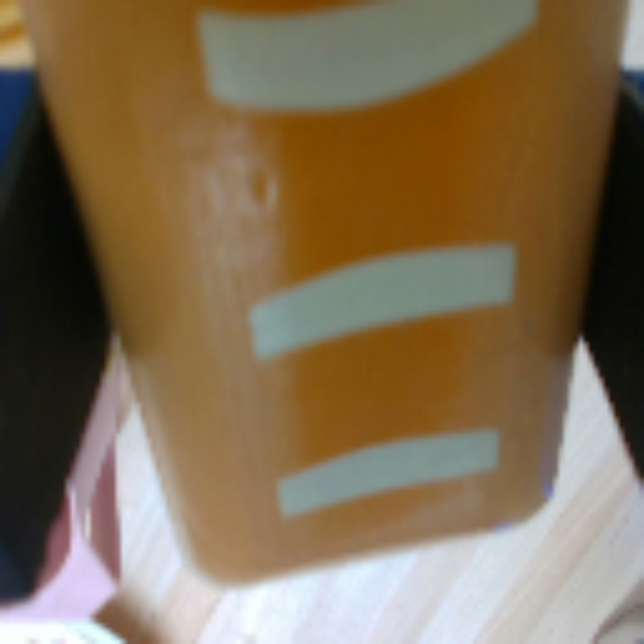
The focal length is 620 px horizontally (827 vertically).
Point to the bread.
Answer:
[339,279]

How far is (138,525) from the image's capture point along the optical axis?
1.341ft

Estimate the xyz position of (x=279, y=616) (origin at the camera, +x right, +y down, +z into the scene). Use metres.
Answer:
(-0.031, 0.155, 0.437)

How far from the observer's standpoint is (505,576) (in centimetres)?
44.1

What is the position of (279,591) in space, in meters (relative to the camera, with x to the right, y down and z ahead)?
(-0.030, 0.140, 0.431)

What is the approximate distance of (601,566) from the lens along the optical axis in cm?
44.3

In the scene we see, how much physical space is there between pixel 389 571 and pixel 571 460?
13.4cm

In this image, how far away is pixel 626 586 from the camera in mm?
448

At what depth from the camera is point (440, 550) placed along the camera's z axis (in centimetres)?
43.2

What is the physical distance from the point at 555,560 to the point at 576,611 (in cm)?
3.8

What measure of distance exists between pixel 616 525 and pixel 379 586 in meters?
0.167

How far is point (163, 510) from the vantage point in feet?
1.336

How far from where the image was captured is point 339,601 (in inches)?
17.22

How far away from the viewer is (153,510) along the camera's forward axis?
0.407m
